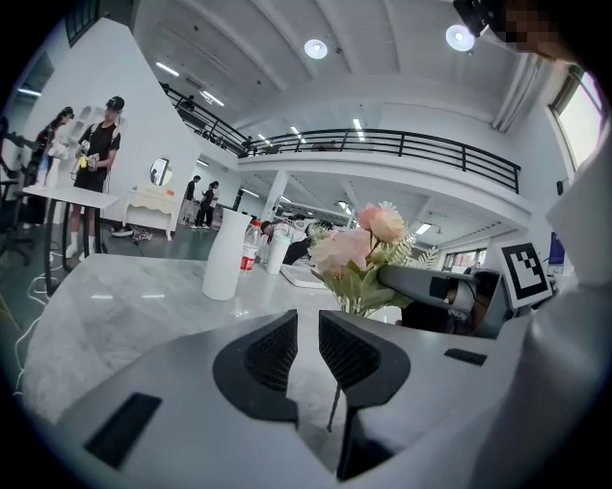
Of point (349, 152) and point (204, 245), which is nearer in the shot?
point (349, 152)

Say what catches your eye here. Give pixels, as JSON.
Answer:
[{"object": "flowers", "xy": [368, 251]}]

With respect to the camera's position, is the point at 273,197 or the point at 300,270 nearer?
the point at 300,270

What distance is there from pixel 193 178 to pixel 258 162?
2.711m

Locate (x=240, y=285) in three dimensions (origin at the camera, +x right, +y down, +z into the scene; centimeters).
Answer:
(-22.7, 14.3, 47.2)

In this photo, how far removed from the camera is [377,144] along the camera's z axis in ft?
8.486

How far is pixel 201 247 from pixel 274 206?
1.987 meters

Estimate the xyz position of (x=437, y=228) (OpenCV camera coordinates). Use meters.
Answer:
(3.848, -0.450, 3.415)

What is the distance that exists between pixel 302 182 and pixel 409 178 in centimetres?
352.1

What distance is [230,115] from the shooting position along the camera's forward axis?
5501 mm

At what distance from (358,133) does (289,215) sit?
269.5 cm

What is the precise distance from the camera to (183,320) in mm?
223

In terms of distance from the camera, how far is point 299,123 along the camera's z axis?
19.024ft

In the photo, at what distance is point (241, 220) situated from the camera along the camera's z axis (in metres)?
0.346

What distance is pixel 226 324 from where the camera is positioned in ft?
0.890

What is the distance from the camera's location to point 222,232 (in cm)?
33.8

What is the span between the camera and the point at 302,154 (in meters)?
3.215

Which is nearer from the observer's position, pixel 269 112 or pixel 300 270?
pixel 300 270
